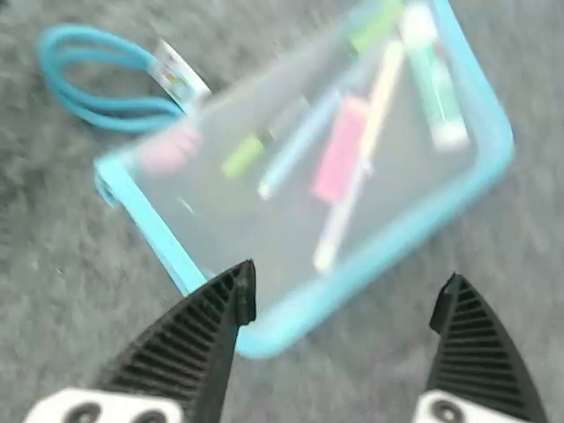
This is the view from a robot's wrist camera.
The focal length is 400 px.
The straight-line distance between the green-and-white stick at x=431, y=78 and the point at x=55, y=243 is 243 millimetres.
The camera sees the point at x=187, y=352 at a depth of 90 millimetres.
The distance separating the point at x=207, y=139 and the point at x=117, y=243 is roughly 76 millimetres.
